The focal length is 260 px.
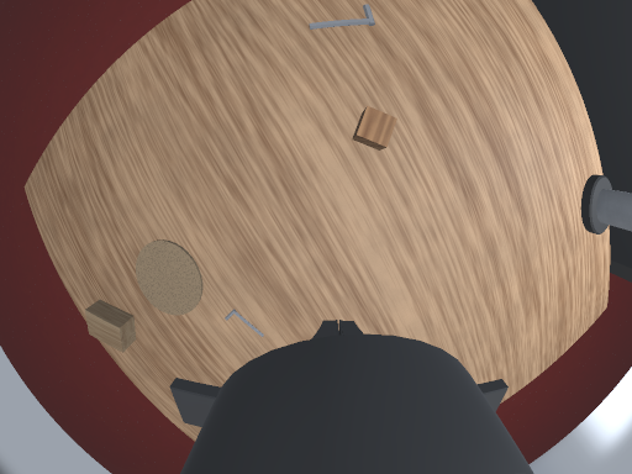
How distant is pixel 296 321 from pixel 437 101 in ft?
0.889

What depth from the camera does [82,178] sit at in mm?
233

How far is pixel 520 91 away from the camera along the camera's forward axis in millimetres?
210

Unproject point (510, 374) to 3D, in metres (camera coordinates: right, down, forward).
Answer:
(0.313, 0.222, 0.301)

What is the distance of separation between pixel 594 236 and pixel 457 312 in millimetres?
293

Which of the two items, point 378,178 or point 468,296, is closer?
point 378,178

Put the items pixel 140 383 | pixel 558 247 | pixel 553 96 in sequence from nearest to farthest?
pixel 553 96
pixel 558 247
pixel 140 383

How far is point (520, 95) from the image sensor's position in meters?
0.211

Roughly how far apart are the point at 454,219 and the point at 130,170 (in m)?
0.353

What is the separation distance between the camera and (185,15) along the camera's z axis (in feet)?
0.633

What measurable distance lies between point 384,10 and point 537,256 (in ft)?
1.129

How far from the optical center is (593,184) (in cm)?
21.7

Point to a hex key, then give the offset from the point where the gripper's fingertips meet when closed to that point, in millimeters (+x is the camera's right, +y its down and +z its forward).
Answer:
[243,320], offset (-90, 44, 135)

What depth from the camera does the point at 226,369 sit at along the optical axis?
0.944 feet

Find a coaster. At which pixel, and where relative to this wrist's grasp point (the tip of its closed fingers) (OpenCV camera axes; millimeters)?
(169, 277), offset (-172, -2, 124)

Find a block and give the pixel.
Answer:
(374,128)

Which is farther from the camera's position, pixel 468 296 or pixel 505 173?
pixel 468 296

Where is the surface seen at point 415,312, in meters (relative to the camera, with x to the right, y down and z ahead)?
(0.110, 0.084, 0.269)

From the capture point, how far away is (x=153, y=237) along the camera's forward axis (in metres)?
0.250

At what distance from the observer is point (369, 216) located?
0.805 feet
